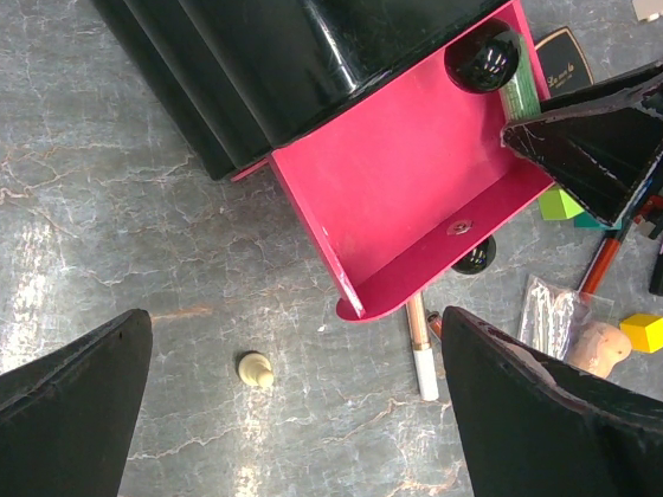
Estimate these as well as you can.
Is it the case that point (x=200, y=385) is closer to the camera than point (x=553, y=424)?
no
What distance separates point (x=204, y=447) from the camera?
32.4 centimetres
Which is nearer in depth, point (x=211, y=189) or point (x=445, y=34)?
point (x=445, y=34)
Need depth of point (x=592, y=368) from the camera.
42.4 centimetres
